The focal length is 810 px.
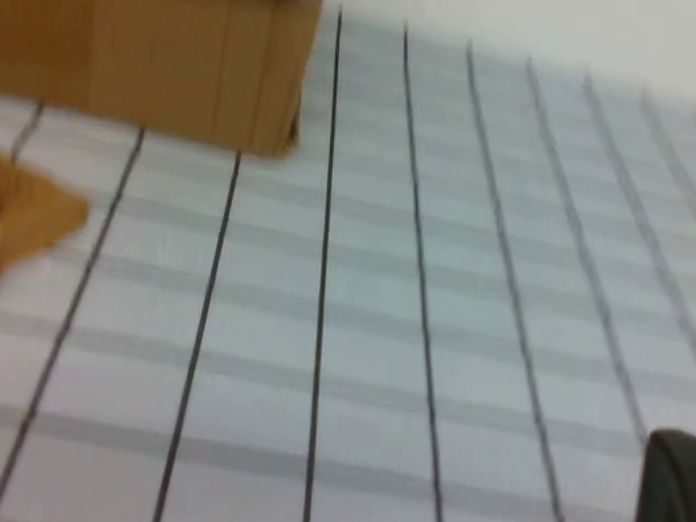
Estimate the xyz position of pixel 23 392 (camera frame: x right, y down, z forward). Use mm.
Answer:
(-112, 45, 286)

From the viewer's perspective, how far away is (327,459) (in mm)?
299

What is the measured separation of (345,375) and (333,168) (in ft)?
0.492

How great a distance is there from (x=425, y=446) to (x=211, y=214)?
15.2 centimetres

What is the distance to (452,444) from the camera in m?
0.321

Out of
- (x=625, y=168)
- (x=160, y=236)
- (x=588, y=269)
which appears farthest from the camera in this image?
(x=625, y=168)

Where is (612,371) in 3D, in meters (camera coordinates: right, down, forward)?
(0.125, 0.052, 0.383)

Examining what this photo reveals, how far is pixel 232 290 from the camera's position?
35.2 cm

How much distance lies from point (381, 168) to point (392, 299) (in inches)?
4.32

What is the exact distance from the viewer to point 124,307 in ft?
1.076

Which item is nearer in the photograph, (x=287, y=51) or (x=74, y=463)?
(x=74, y=463)

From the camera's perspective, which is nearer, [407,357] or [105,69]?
[407,357]

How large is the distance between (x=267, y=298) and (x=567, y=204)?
0.220 m

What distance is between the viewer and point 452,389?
0.344 metres

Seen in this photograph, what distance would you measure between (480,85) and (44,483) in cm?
41.8

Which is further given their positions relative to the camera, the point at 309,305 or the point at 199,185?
the point at 199,185

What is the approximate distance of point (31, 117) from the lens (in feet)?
1.326

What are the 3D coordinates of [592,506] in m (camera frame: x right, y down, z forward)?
(0.096, 0.096, 0.317)

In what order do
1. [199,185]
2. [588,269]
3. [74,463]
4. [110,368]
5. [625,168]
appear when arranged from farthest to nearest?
[625,168], [588,269], [199,185], [110,368], [74,463]

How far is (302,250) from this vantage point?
386 mm

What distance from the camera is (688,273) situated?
1.534 ft

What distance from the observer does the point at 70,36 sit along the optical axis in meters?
0.382

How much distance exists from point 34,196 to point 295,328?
0.390ft
